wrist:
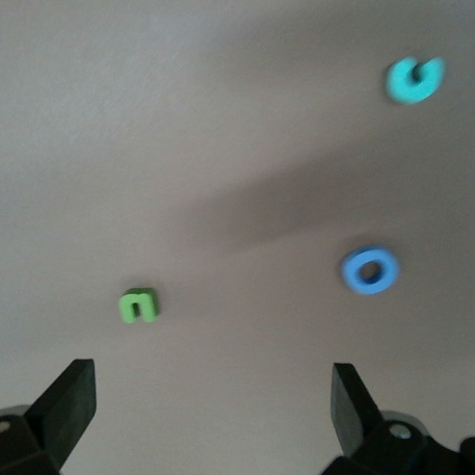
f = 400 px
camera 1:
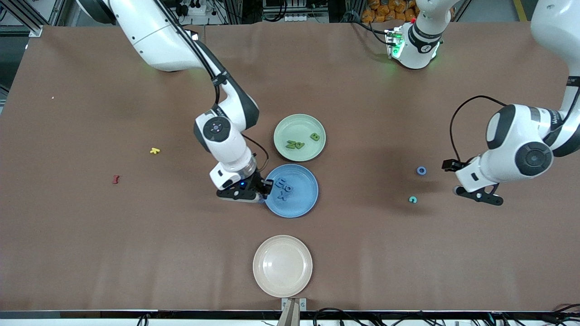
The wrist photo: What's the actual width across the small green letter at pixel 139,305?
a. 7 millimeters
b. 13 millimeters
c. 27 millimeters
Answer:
c
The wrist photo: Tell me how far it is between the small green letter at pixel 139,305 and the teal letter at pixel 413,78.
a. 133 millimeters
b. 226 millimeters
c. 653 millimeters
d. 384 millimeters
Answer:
b
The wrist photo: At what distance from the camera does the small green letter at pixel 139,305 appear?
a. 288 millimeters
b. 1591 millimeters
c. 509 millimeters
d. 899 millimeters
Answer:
a
